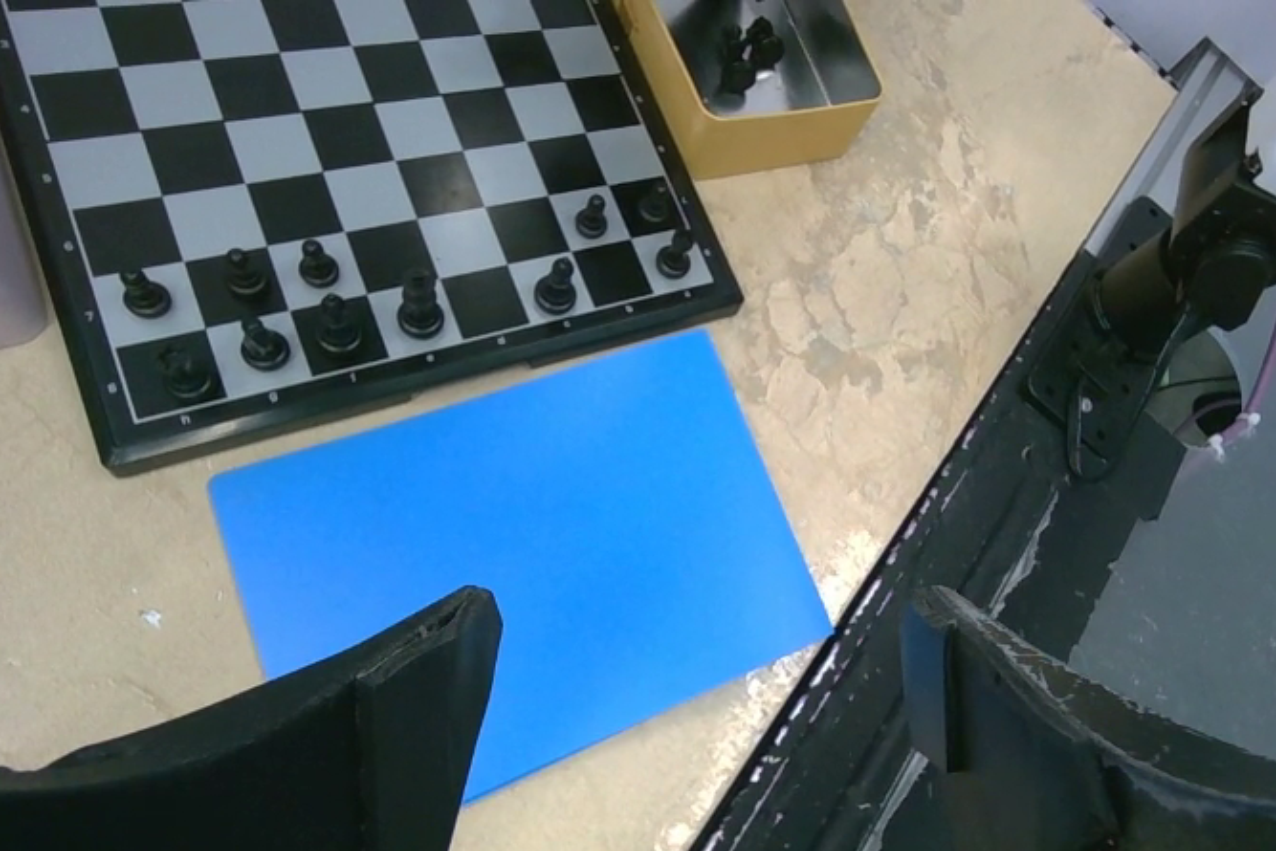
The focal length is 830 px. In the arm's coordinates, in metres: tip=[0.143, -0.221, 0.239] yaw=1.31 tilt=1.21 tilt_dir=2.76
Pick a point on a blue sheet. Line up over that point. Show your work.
Blue sheet: at (574, 492)
Where the gripper would land: (569, 702)
Gap right in the picture: about -0.006 m
Gap up in the picture: about 0.091 m
Picture right, in the arm's axes = (cos(yaw), sin(yaw)) = (cos(1.31), sin(1.31)) = (0.258, 0.966)
Picture up, in the arm's axes = (-sin(yaw), cos(yaw)) = (-0.966, 0.258)
Move = gap right * picture right + gap up * picture up = -0.006 * (0.258, 0.966) + 0.091 * (-0.966, 0.258) = (-0.089, 0.018) m
Target = tip + move = (0.143, -0.221) + (-0.089, 0.018) = (0.054, -0.203) m
Length of the move = sqrt((-0.089)^2 + 0.018^2) = 0.091 m
Already lined up (within 0.02 m)? 0.091 >= 0.02, so no
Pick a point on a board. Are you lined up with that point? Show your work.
Board: at (404, 132)
Where the gripper would land: (569, 702)
Gap right in the picture: about -0.100 m
Gap up in the picture: about 0.253 m
Picture right, in the arm's axes = (cos(yaw), sin(yaw)) = (cos(1.31), sin(1.31)) = (0.258, 0.966)
Picture up, in the arm's axes = (-sin(yaw), cos(yaw)) = (-0.966, 0.258)
Move = gap right * picture right + gap up * picture up = -0.100 * (0.258, 0.966) + 0.253 * (-0.966, 0.258) = (-0.270, -0.031) m
Target = tip + move = (0.143, -0.221) + (-0.270, -0.031) = (-0.127, -0.252) m
Length of the move = sqrt((-0.270)^2 + (-0.031)^2) = 0.272 m
Lined up (within 0.02 m)? 0.272 >= 0.02, so no
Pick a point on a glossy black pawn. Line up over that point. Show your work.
Glossy black pawn: at (146, 297)
Where the gripper would land: (569, 702)
Gap right in the picture: about -0.178 m
Gap up in the picture: about 0.144 m
Picture right, in the arm's axes = (cos(yaw), sin(yaw)) = (cos(1.31), sin(1.31)) = (0.258, 0.966)
Picture up, in the arm's axes = (-sin(yaw), cos(yaw)) = (-0.966, 0.258)
Move = gap right * picture right + gap up * picture up = -0.178 * (0.258, 0.966) + 0.144 * (-0.966, 0.258) = (-0.185, -0.135) m
Target = tip + move = (0.143, -0.221) + (-0.185, -0.135) = (-0.042, -0.356) m
Length of the move = sqrt((-0.185)^2 + (-0.135)^2) = 0.229 m
Already lined up (within 0.02 m)? 0.229 >= 0.02, so no
